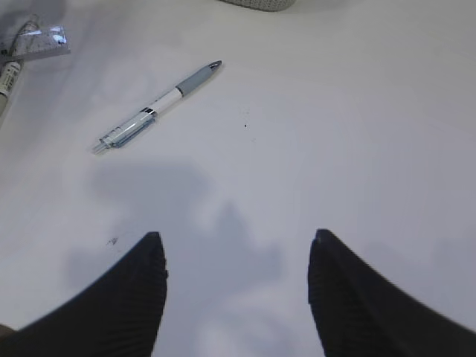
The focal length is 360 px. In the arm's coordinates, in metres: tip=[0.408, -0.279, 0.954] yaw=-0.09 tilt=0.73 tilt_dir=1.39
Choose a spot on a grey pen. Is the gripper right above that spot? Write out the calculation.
Grey pen: pixel (126, 132)
Spot straight below the gripper: (212, 262)
Offset right in the image ~ -0.075 m
Offset up in the image ~ 0.110 m
Image right, in the arm's axes = (cos(yaw), sin(yaw)) = (cos(-0.09), sin(-0.09)) = (0.996, -0.090)
Image up, in the arm's axes = (-sin(yaw), cos(yaw)) = (0.090, 0.996)
Move = offset right * image right + offset up * image up = -0.075 * (0.996, -0.090) + 0.110 * (0.090, 0.996) = (-0.065, 0.116) m
Goal = tip + move = (0.408, -0.279) + (-0.065, 0.116) = (0.343, -0.163) m
Distance to move = sqrt((-0.065)**2 + 0.116**2) = 0.133 m
Lined up (within 0.02 m)? 0.133 >= 0.02, so no
